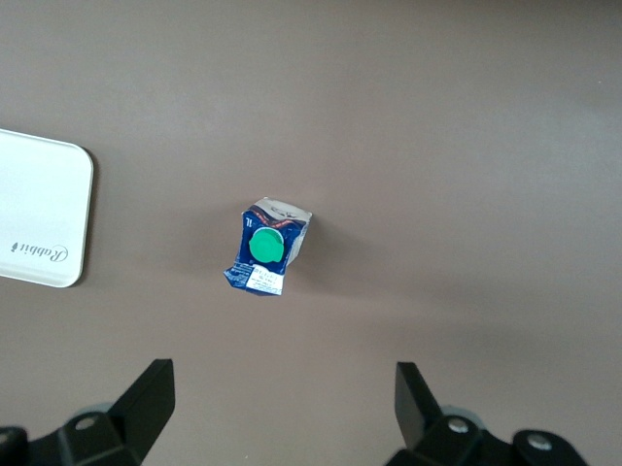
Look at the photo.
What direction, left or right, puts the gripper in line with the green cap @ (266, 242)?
Left

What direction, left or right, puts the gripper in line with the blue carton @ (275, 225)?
Left

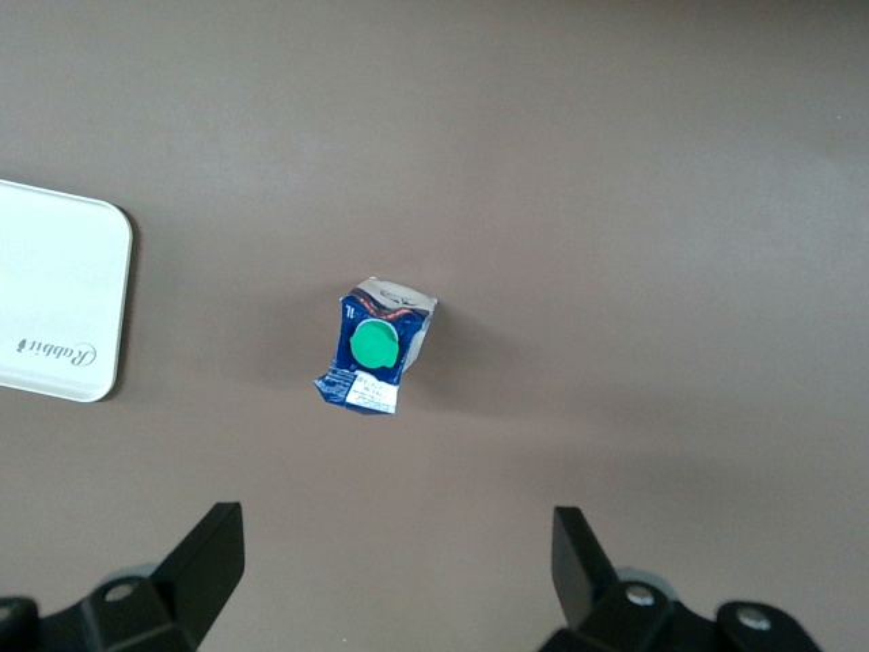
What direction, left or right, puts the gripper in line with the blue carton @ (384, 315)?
Left

